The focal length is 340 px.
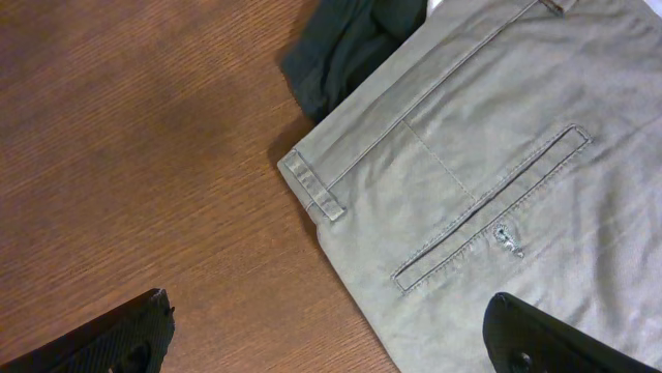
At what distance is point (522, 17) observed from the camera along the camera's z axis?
0.200 m

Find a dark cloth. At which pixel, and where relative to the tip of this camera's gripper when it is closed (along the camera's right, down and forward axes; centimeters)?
[352,42], offset (1.6, -13.0, 12.9)

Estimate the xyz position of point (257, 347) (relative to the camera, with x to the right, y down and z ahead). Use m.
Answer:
(-0.049, 0.113, 0.232)

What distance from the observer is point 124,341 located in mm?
73

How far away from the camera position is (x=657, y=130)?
19.3cm

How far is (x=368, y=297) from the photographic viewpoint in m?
0.215

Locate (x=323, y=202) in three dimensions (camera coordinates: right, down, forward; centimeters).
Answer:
(-0.3, 1.1, 21.3)

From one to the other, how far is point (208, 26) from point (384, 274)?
0.677 ft

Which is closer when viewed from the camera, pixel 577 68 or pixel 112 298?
pixel 577 68

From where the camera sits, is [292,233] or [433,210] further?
[292,233]

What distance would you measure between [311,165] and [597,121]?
17.2cm

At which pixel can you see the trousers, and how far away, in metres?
[497, 176], 0.201 metres

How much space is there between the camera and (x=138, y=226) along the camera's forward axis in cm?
23.2

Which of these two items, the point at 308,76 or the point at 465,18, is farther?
the point at 308,76

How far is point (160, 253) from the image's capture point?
9.13 inches

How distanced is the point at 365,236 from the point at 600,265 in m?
0.140

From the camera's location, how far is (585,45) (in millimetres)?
198

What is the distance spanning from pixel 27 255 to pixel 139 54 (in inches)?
6.31

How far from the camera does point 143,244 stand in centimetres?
23.2
